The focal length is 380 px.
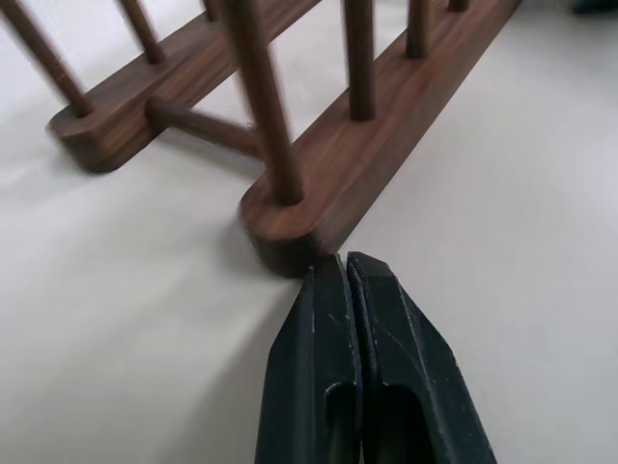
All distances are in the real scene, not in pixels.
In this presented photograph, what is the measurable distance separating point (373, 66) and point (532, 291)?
7.1 cm

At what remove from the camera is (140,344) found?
0.096m

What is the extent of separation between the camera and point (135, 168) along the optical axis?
0.469 ft

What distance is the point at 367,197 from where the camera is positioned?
0.362 feet

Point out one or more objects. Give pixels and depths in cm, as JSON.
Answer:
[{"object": "wooden dish rack", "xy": [320, 184], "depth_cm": 9.8}]

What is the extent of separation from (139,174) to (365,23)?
9.4 centimetres

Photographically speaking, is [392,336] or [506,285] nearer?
[392,336]

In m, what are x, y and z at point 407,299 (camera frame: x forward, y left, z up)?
(0.076, -0.019, -0.013)

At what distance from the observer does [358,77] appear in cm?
10.3

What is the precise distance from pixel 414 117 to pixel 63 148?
5.02 inches

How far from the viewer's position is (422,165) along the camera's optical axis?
0.124m

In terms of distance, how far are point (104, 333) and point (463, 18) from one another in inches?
6.42

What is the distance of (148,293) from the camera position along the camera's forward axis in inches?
4.13

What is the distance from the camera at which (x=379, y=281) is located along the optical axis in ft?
0.262

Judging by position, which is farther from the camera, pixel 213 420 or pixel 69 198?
pixel 69 198

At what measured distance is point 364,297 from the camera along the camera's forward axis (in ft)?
0.245

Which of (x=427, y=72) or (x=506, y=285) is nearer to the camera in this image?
(x=506, y=285)

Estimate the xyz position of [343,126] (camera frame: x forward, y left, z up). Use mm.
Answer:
(112, -10, 31)
